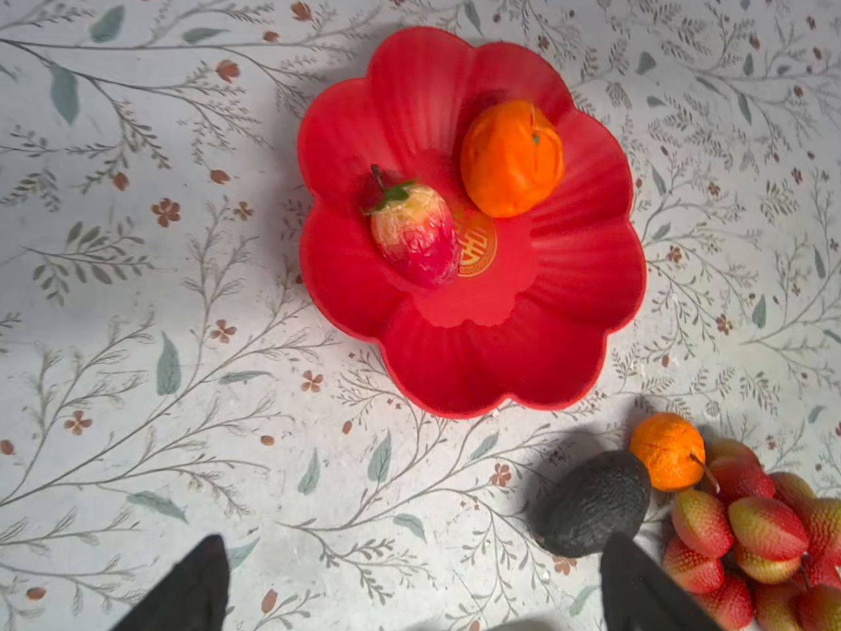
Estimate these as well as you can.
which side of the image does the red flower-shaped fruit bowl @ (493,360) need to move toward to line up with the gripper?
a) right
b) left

b

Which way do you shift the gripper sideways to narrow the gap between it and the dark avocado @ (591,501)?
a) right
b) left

a

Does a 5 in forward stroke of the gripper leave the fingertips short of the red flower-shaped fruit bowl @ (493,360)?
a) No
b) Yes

b

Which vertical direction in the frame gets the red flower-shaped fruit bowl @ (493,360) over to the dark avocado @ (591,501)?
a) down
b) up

a

